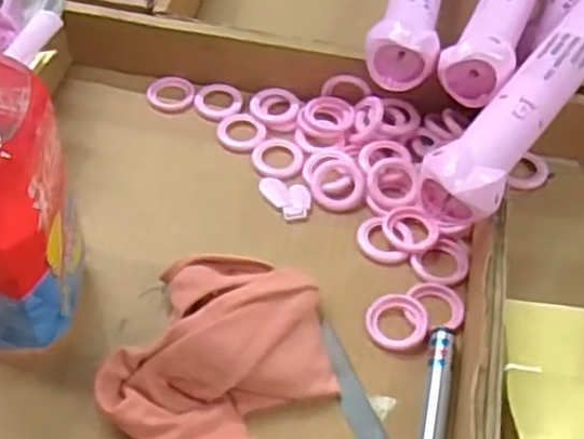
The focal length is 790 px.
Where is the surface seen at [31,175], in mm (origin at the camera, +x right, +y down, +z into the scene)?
(-128, -22, 376)

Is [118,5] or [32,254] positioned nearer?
[32,254]

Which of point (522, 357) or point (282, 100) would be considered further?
point (282, 100)

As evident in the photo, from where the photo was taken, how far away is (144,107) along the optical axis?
61.2cm

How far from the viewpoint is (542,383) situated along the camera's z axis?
48.2cm

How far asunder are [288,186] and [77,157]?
0.16 m

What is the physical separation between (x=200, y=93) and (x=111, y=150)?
3.61 inches

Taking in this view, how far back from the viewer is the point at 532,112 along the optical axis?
1.643 feet

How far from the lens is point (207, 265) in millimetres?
483

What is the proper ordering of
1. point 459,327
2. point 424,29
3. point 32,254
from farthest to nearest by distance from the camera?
point 424,29 → point 459,327 → point 32,254

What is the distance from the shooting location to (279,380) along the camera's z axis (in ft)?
1.46

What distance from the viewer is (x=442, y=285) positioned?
0.52 metres

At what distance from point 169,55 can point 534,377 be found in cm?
35.8

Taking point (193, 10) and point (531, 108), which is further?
point (193, 10)

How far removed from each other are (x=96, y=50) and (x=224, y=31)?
0.11m

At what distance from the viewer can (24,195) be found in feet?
1.23

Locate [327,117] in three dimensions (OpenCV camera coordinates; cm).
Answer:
(2.6, -7.7, 60.3)

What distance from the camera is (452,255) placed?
1.755 feet

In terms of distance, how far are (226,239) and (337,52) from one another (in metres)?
0.17

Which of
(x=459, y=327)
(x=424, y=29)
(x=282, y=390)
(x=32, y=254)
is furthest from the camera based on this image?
(x=424, y=29)

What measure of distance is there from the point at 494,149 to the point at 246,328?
18.3 centimetres

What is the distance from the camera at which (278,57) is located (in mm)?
604

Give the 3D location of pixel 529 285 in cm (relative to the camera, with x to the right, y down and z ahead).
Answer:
(15.6, 4.4, 53.8)
